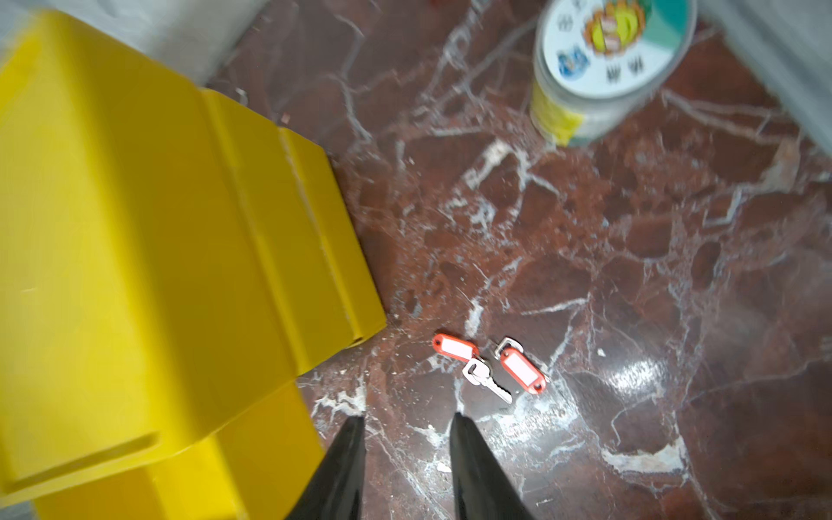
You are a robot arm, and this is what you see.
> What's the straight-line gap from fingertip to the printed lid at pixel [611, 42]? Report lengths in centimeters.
Distance from the claw tips to the printed lid at pixel [611, 42] is estimated at 23.2 centimeters.
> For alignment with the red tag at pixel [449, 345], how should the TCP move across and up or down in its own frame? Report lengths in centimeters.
The in-plane displacement from the gripper axis to the red tag at pixel [449, 345] amounts to 4.3 centimeters to the right and 12.3 centimeters down.
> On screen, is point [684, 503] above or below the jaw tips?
In the image, point [684, 503] is below the jaw tips.
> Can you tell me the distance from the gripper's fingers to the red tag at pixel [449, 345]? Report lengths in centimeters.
Straight-line range from the fingertips to the red tag at pixel [449, 345]: 22.0 centimeters.
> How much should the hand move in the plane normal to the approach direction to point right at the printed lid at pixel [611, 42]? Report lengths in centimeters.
To line the gripper up with the printed lid at pixel [611, 42] in its own frame, it should move 12.4 centimeters to the right and 12.0 centimeters up.
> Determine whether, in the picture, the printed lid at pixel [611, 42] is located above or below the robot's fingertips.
In the picture, the printed lid at pixel [611, 42] is above the robot's fingertips.
